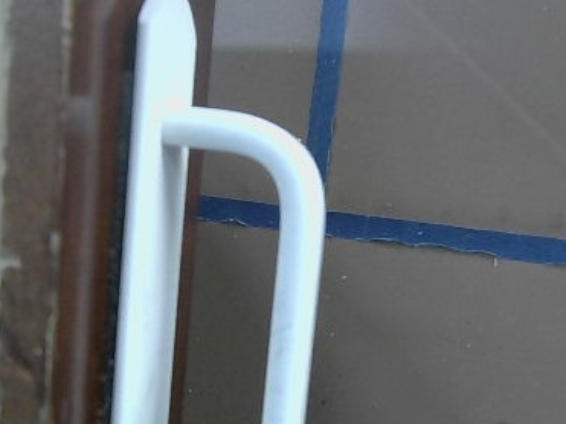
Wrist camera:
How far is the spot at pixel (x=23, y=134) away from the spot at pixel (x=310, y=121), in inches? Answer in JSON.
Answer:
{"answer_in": 6.3}
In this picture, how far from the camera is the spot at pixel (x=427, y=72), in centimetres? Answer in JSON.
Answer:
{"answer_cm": 26.1}
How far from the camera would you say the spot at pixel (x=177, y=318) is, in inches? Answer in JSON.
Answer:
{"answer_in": 6.0}
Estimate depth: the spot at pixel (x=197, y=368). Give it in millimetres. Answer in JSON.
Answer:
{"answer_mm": 284}
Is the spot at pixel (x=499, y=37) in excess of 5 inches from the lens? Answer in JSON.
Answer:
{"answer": true}
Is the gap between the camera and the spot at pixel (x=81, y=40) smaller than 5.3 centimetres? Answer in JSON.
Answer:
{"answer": false}
